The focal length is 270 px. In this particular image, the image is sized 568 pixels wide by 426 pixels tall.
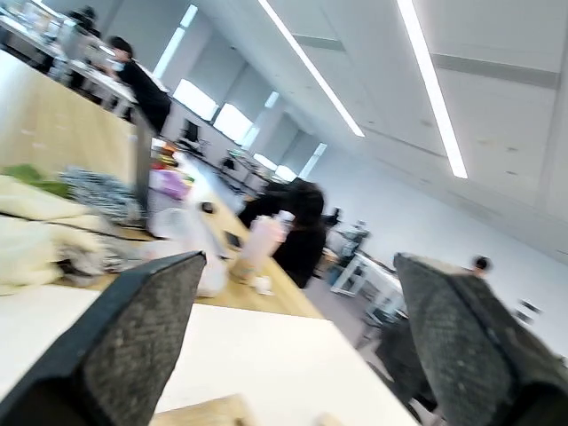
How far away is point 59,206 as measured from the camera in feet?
1.25

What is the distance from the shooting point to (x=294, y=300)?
84.1cm

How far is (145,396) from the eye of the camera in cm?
6.3

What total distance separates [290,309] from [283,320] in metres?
0.11

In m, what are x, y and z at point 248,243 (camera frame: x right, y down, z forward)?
(-0.118, 0.029, 0.726)

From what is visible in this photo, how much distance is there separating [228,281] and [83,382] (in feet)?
2.15

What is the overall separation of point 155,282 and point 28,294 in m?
0.38

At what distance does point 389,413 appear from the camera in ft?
2.00

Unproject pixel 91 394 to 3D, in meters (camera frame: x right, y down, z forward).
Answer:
(-0.036, 0.029, 0.048)

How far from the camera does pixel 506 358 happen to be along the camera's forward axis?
0.05 m

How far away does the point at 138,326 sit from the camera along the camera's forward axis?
6.0cm

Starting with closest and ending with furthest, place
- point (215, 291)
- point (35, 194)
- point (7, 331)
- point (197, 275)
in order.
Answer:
point (197, 275) → point (7, 331) → point (35, 194) → point (215, 291)

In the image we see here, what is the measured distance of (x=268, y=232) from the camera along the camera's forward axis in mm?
713

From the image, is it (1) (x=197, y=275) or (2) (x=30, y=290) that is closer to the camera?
(1) (x=197, y=275)

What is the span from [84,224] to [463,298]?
1.591 ft

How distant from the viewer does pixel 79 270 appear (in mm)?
388

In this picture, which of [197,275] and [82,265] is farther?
[82,265]

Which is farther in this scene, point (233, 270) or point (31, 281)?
point (233, 270)

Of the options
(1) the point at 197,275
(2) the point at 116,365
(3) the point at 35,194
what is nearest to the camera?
(2) the point at 116,365

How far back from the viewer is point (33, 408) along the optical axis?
42 mm

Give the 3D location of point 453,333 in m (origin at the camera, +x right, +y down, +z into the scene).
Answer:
(0.038, 0.023, 0.063)

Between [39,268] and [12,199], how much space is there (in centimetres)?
9.6

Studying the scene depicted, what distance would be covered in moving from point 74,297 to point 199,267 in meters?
0.37
